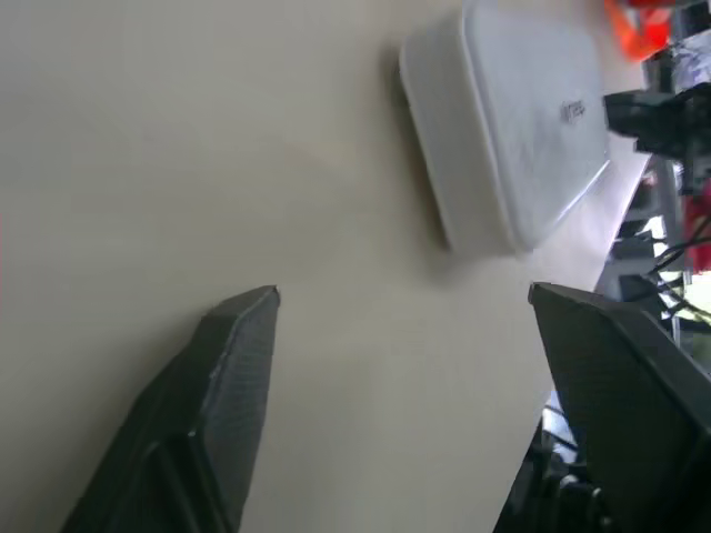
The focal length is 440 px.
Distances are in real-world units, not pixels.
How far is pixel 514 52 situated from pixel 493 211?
54 millimetres

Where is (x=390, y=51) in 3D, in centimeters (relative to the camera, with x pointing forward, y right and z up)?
(14.9, 1.3, 7.4)

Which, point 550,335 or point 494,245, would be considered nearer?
point 550,335

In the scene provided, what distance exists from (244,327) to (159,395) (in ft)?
0.057

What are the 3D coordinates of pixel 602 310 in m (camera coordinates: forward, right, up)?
(0.074, 0.042, -0.007)

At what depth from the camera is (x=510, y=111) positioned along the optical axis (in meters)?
0.134

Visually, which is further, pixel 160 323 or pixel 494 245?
pixel 494 245

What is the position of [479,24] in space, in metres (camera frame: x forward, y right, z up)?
(0.126, 0.037, 0.071)

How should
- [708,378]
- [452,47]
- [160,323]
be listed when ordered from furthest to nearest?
[452,47]
[160,323]
[708,378]

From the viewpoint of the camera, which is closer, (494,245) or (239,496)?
(239,496)

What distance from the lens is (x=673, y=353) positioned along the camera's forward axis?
6.4cm

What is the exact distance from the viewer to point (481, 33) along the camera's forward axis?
0.127 meters

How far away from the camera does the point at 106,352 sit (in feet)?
0.260

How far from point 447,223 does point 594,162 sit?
3.71 inches

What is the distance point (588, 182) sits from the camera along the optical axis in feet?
0.597

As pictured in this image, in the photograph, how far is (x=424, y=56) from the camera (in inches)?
5.13

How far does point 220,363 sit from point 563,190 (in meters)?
0.142

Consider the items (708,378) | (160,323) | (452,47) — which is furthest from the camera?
(452,47)

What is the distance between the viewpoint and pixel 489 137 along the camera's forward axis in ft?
0.420

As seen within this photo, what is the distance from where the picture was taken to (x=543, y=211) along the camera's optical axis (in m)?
0.145

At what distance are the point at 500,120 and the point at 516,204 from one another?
0.025 m

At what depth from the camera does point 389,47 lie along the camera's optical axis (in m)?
0.149
